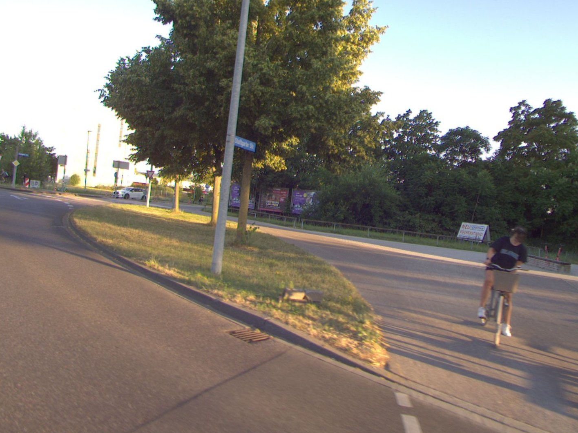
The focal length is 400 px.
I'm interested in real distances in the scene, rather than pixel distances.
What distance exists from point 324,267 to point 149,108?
23.2ft

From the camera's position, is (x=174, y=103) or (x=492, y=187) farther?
(x=492, y=187)

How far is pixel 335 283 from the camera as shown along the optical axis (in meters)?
8.92

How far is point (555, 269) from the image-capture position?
1795cm

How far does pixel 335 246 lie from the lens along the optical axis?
18911 mm

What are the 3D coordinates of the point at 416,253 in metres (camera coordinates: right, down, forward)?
(6.66, 1.86, 20.41)

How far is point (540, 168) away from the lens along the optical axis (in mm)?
40423

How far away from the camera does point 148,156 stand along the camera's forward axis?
18.9 metres

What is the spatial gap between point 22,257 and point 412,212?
3528cm

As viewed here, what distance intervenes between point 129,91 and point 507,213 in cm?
3778

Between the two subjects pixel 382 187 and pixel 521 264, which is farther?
pixel 382 187

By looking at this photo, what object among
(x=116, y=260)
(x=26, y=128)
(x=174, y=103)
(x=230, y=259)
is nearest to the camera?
(x=116, y=260)

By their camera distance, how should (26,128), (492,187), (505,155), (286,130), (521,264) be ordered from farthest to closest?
(26,128) → (505,155) → (492,187) → (286,130) → (521,264)

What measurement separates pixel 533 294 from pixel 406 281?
3444 mm

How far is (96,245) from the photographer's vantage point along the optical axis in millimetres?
10453

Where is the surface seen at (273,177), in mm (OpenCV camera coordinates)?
(-1644, -4112, 44245)

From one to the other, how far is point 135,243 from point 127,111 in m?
4.38

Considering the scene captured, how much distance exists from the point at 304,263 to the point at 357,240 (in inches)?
533

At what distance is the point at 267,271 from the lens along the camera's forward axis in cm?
975

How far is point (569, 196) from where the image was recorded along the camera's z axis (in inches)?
1393

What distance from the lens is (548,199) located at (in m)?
36.7

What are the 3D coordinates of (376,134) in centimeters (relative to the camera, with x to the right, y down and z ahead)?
(271, -244, 1224)

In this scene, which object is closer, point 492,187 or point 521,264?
point 521,264
